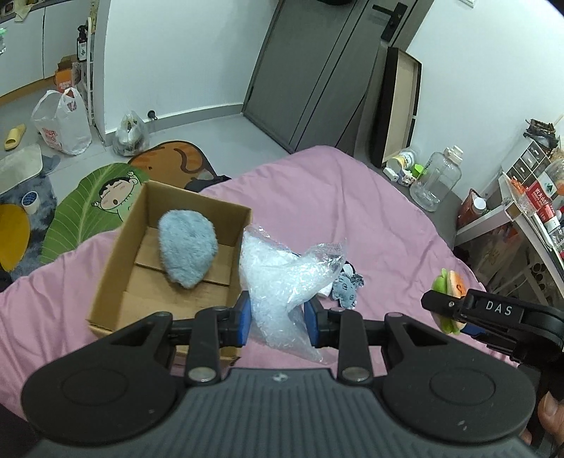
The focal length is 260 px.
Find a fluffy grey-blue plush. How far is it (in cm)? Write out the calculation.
Position in the image: (187, 246)
Edges: (184, 210), (193, 287)
Size in pixels = √((193 − 184)² + (287 − 210)²) = 78 px
Actual size ≈ 9.9 cm
Distance from the camera = focal length × actual size ÷ size in pixels = 260 × 9.9 ÷ 78 = 33.0 cm
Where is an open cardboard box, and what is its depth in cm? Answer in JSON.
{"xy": [116, 282], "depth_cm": 27.0}
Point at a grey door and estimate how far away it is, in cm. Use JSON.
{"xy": [317, 70], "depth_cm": 115.4}
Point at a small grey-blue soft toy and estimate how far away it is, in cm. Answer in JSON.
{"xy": [347, 287], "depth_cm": 39.9}
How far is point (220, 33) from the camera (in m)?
1.029
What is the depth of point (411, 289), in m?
0.471
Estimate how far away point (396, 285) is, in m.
0.469
